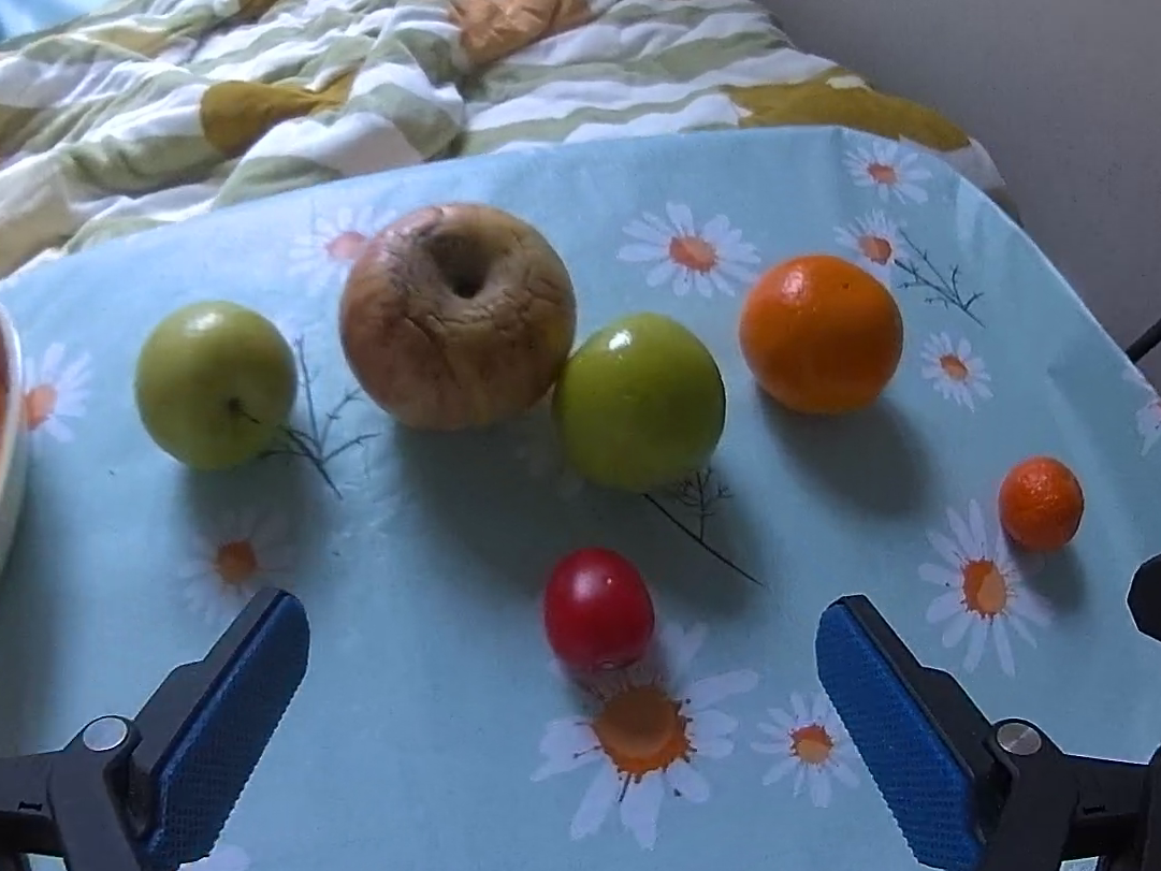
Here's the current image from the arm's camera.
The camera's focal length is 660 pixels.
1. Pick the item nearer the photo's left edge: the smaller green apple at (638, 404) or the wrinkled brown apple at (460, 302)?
the wrinkled brown apple
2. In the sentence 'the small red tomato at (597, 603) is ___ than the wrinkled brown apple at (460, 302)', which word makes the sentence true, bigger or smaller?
smaller
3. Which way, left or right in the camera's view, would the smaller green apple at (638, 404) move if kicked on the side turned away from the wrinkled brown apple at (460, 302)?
left
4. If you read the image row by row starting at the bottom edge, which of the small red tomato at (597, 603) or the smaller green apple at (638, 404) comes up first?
the small red tomato
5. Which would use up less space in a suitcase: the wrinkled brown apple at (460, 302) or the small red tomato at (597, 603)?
the small red tomato
